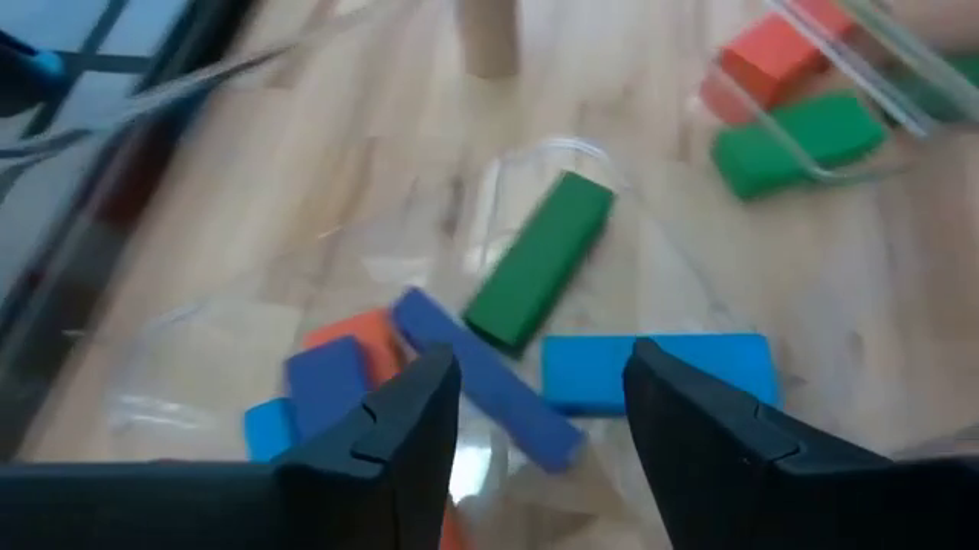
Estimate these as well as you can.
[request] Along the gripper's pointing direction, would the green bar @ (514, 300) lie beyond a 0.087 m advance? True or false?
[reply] False
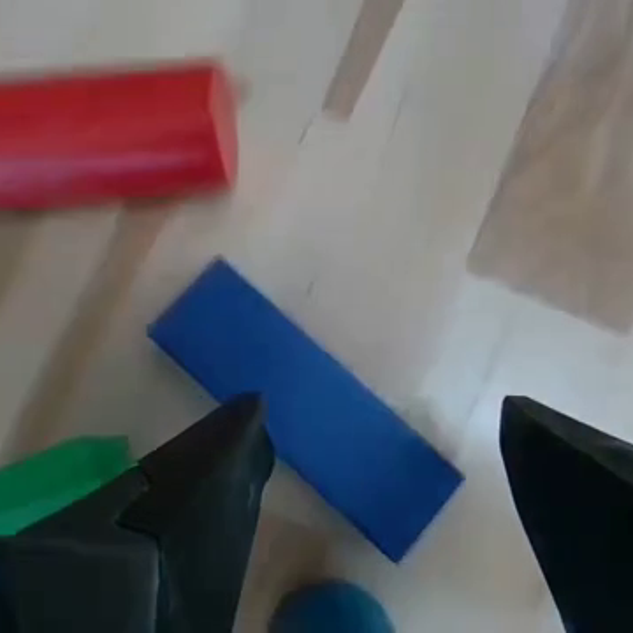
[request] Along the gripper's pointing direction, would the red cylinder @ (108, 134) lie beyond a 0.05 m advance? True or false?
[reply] False
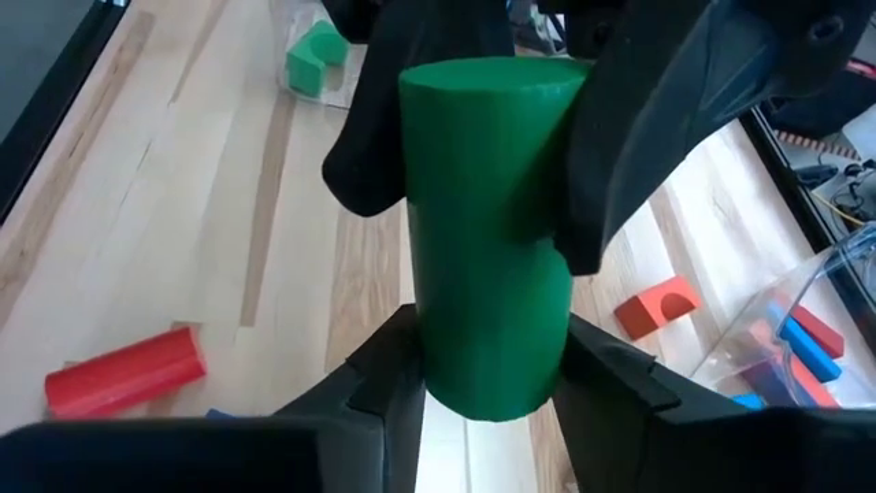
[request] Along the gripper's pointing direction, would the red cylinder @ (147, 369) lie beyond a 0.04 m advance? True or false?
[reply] True
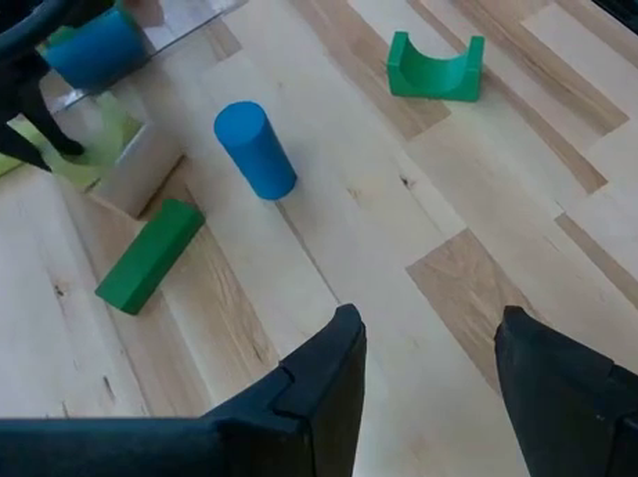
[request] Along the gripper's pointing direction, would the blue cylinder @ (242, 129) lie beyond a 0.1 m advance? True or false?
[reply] True
